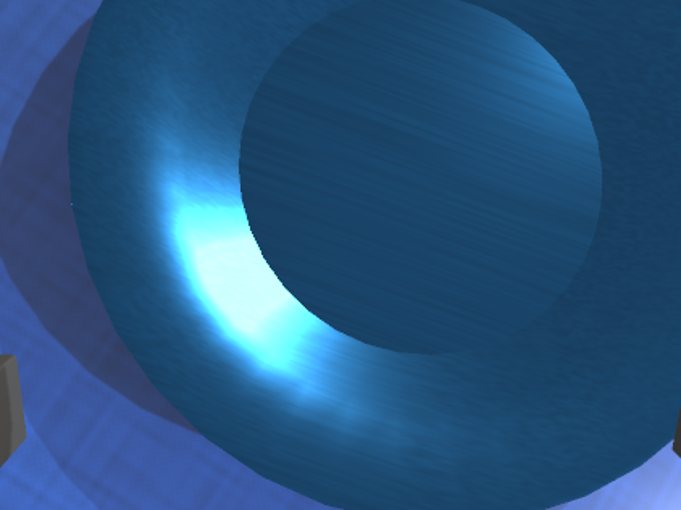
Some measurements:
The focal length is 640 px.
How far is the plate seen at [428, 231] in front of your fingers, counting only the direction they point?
I'd say 7.1 cm.
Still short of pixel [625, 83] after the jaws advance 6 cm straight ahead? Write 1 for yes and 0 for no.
1
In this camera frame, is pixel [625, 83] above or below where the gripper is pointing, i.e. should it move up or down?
Shift up.
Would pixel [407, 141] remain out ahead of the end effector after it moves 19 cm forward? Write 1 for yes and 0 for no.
0
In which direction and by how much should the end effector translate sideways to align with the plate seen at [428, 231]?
2.4 cm to the right, approximately.
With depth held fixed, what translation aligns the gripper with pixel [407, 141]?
Adjust 1.8 cm to the right and 3.7 cm up.
